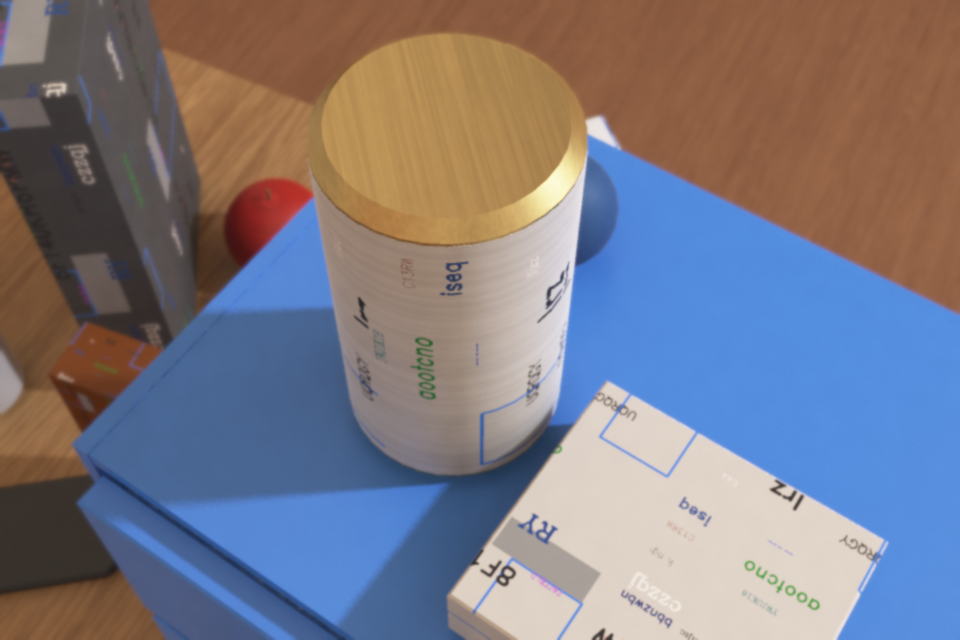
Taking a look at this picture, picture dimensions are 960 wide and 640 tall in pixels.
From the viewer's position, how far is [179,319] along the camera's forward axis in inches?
32.40

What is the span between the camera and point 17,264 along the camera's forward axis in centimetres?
91.2

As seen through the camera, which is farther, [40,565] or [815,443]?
[40,565]

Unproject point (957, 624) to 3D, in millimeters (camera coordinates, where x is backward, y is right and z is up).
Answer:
(-332, 134, -86)

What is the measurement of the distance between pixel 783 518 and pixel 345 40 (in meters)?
1.733

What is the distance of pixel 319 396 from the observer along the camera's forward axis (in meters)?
0.373

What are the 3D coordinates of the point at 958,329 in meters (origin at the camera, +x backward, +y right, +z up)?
(-0.388, 0.157, -0.003)

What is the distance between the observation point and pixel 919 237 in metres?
1.723

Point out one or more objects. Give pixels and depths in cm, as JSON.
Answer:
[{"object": "box", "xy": [660, 544], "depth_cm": 31.8}]

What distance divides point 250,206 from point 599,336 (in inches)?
20.44

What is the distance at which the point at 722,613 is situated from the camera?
12.09 inches

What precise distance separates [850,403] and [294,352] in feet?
0.583

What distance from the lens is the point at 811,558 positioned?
1.035 ft

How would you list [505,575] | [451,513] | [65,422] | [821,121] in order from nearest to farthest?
[505,575] < [451,513] < [65,422] < [821,121]

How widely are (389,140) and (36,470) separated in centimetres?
63.1

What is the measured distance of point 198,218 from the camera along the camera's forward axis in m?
0.932

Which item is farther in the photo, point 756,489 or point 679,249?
point 679,249

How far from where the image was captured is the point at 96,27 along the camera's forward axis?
65.6 cm
